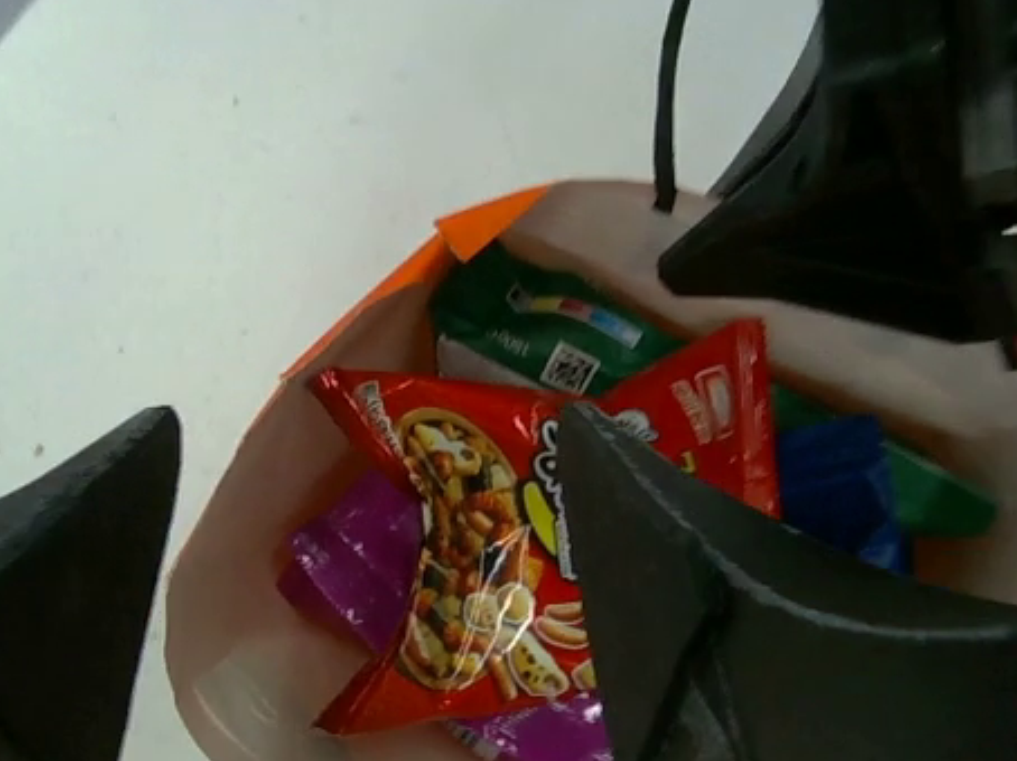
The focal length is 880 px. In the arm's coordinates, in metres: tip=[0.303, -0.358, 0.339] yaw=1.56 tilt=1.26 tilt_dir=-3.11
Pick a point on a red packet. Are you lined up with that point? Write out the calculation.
Red packet: at (498, 562)
Where the gripper would land if lowered vertically: (432, 514)
Offset right in the image ≈ 0.018 m
Offset up in the image ≈ -0.014 m
Image right, in the arm's axes = (cos(yaw), sin(yaw)) = (cos(1.56), sin(1.56)) = (0.011, 1.000)
Image up, in the arm's axes = (-sin(yaw), cos(yaw)) = (-1.000, 0.011)
Move = offset right * image right + offset up * image up = 0.018 * (0.011, 1.000) + (-0.014) * (-1.000, 0.011) = (0.014, 0.018) m
Target = tip + move = (0.303, -0.358) + (0.014, 0.018) = (0.317, -0.340) m
Length of the move = sqrt(0.014^2 + 0.018^2) = 0.023 m
Lined up (within 0.02 m)? 0.023 >= 0.02, so no
